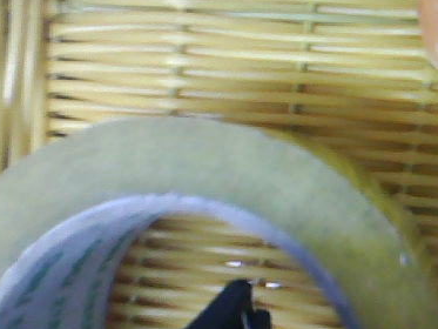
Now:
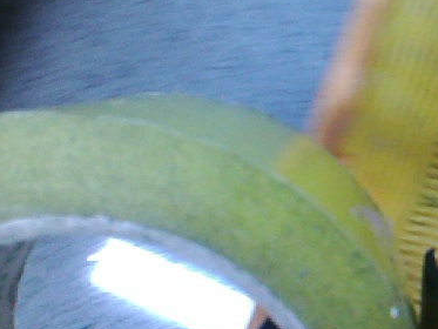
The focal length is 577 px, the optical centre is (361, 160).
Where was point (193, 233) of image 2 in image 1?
moved
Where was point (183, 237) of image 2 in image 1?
moved
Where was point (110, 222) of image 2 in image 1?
moved
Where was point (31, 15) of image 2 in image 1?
out of view
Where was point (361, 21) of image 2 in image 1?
out of view
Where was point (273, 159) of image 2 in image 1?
moved
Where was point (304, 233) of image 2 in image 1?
moved
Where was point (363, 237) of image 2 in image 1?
moved
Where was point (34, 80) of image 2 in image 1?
out of view
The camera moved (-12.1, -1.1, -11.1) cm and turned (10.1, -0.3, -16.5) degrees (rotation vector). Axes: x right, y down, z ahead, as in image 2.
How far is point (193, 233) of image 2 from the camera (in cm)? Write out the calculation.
In image 1: it moved, so can't triangulate
Estimated depth ≈ 8.1 cm
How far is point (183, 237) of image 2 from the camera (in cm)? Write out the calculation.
In image 1: it moved, so can't triangulate
Estimated depth ≈ 8.1 cm
